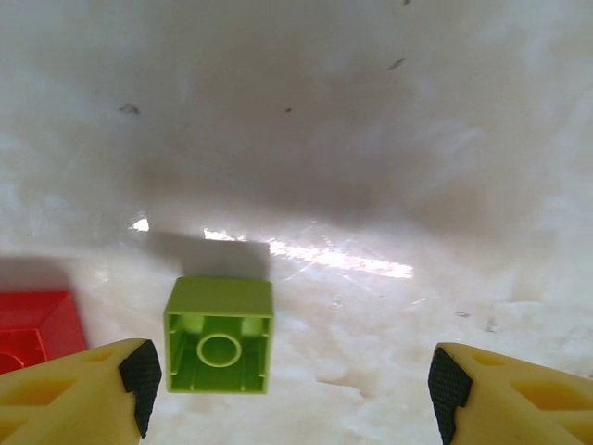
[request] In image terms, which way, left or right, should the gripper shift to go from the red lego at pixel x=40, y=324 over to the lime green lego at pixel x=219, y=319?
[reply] right
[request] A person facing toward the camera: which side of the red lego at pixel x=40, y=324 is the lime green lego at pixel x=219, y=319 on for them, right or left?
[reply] left
